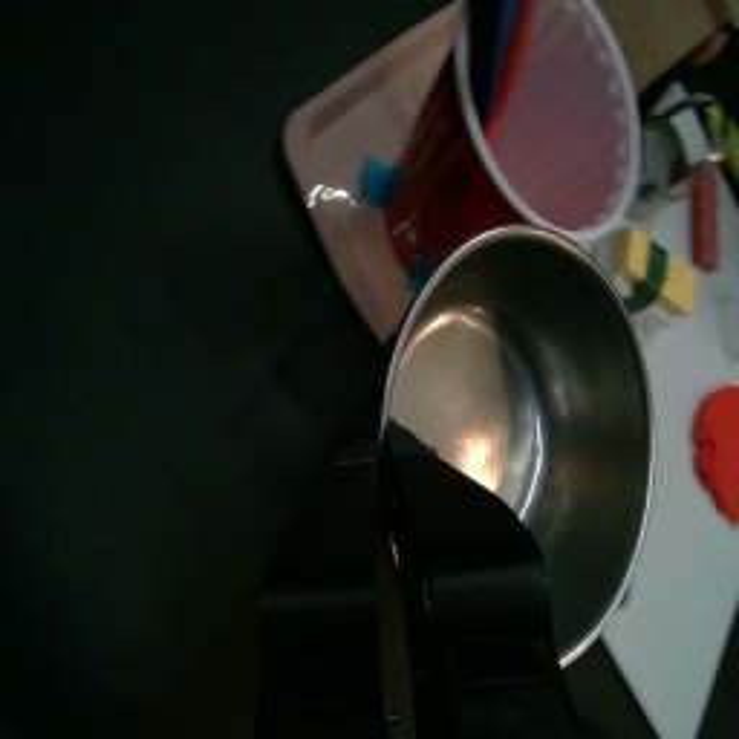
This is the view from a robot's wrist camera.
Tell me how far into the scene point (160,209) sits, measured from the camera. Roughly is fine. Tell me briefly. About 0.26m from the camera.
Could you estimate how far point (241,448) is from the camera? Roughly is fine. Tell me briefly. Point (241,448) sits about 0.26m away.
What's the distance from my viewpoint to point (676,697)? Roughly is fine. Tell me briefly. Roughly 0.33m from the viewpoint.
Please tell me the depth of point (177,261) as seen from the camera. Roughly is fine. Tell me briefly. It's 0.26m away.
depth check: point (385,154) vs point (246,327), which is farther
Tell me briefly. Point (385,154) is the farther one.
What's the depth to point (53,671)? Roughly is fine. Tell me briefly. The depth is 0.22m.
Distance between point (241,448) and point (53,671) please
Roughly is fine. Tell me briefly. Somewhere around 0.12m.
